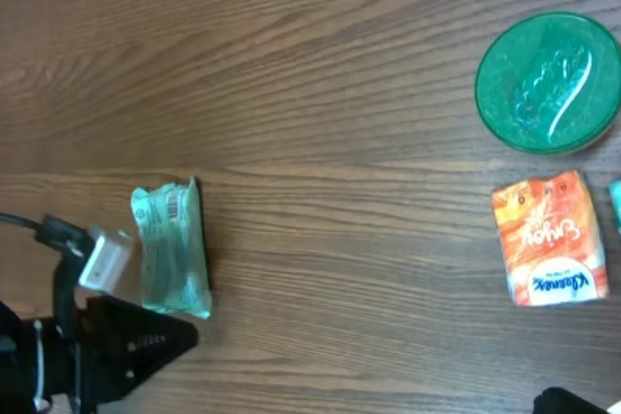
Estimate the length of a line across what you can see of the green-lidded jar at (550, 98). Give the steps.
Physical span ≈ 6.5 cm
Opposite edges: (550, 13), (550, 153)
Span in the image = 153 − 13 = 140 px
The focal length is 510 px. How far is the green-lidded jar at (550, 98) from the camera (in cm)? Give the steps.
Distance = focal length × physical span ÷ span in the image = 510 × 6.5 ÷ 140 = 23.7 cm
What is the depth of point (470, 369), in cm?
35.2
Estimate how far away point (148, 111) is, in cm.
48.8
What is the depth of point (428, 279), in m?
0.361
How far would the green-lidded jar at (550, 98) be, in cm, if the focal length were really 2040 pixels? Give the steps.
Distance = focal length × physical span ÷ span in the image = 2040 × 6.5 ÷ 140 = 94.7 cm
